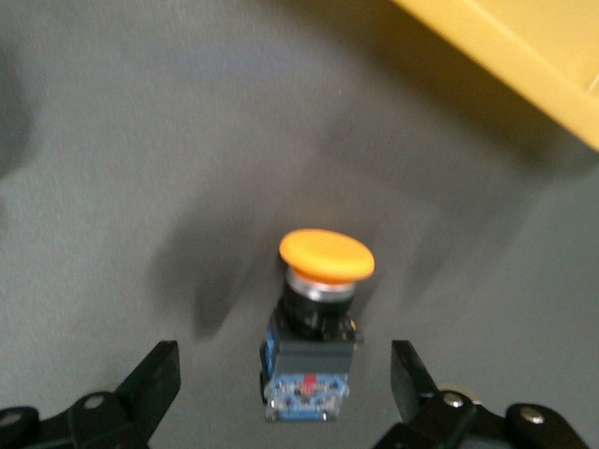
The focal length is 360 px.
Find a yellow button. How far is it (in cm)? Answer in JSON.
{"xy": [323, 256], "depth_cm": 13.7}
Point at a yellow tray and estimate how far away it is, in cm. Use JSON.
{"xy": [506, 30], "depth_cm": 12.7}
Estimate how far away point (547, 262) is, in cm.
20.0
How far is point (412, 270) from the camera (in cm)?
18.2
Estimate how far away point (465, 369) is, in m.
0.207
